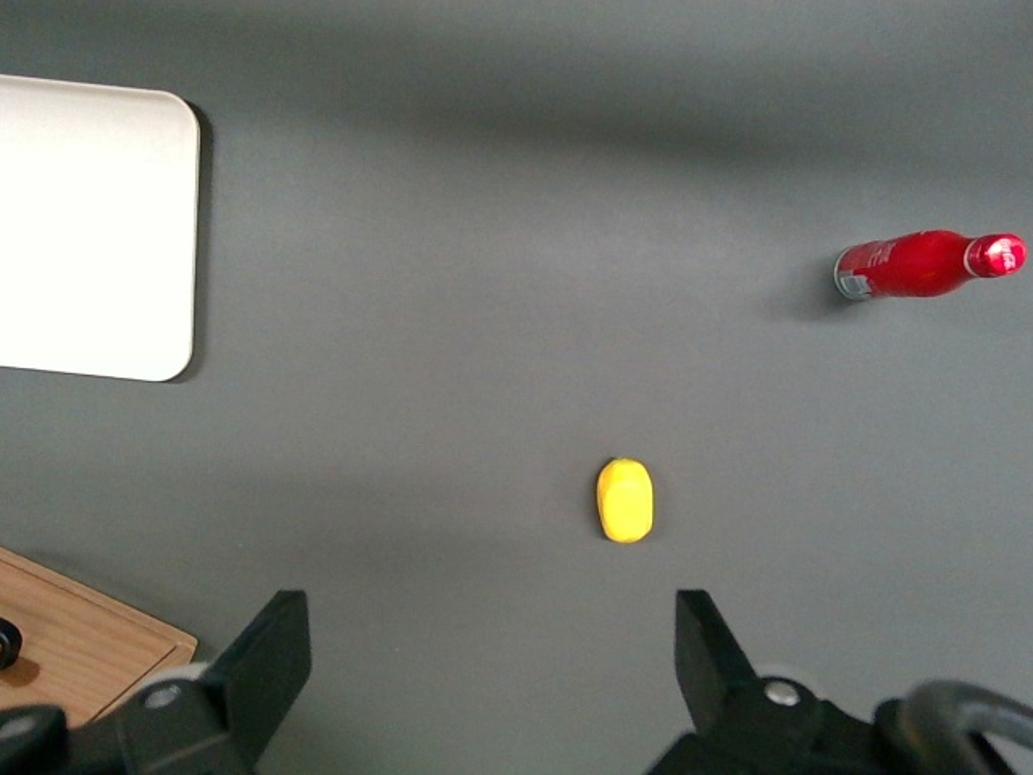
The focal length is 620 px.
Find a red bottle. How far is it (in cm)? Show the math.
Location: (927, 262)
Edges: (928, 231), (931, 295)
Apparent span = √((931 - 928)² + (295 - 231)²) = 64 px
Real span ≈ 4.9 cm
Depth = focal length × real span / apparent span = 620 × 4.9 / 64 = 47.5 cm
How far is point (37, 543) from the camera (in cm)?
61.4
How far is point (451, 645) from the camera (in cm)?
62.7
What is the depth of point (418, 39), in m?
0.561
